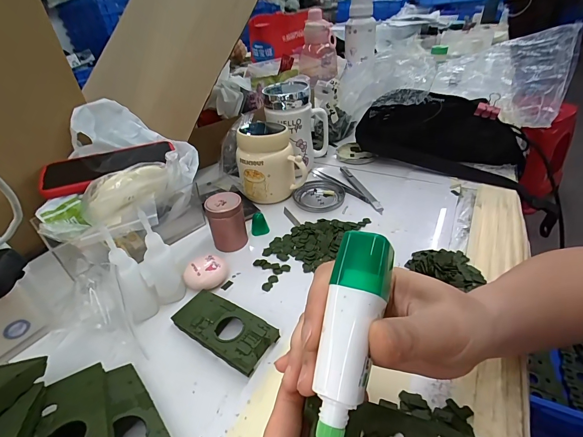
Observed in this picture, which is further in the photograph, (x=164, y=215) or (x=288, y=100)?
(x=288, y=100)

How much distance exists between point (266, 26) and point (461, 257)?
94.9 centimetres

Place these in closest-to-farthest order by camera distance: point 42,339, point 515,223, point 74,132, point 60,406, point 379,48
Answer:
point 60,406 < point 42,339 < point 515,223 < point 74,132 < point 379,48

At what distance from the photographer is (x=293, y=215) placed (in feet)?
1.54

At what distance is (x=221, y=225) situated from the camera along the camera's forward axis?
407 mm

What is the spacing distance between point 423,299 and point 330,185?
0.35 meters

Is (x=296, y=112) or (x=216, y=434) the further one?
(x=296, y=112)

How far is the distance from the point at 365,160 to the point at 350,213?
165 mm

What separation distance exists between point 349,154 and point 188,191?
32.6 centimetres

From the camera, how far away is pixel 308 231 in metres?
0.43

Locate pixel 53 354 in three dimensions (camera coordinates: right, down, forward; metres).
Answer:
(-0.231, 0.132, 0.311)

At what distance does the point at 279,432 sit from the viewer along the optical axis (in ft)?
0.49

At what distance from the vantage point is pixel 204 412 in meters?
0.26

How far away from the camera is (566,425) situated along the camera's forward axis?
716 millimetres

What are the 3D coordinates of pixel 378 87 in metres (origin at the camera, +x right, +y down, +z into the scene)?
(0.148, -0.223, 0.544)

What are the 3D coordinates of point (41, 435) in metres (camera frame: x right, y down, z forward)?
(-0.162, 0.141, 0.208)

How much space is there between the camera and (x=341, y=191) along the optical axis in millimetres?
508

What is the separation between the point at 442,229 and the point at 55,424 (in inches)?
16.98

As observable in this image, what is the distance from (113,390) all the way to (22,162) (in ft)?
1.10

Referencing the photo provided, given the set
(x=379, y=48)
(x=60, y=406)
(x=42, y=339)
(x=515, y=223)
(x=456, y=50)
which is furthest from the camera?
(x=379, y=48)

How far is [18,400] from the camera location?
22.0 centimetres

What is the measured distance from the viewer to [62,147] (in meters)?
0.46

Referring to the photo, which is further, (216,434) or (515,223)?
(515,223)
